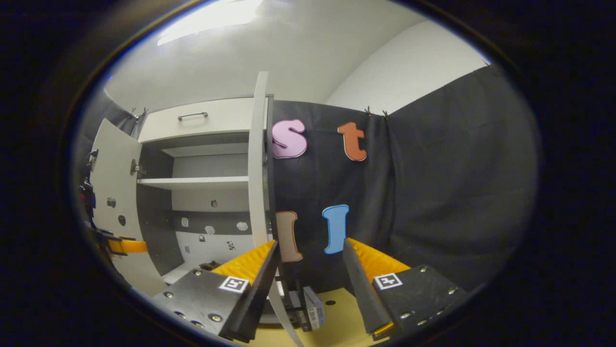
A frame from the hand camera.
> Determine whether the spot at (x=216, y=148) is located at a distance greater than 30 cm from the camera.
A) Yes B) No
A
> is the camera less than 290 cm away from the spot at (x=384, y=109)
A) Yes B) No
A
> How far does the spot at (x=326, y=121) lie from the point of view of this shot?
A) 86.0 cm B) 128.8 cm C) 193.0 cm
A
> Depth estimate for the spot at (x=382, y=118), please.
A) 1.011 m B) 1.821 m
A
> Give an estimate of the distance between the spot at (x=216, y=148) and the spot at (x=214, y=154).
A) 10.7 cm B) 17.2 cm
A
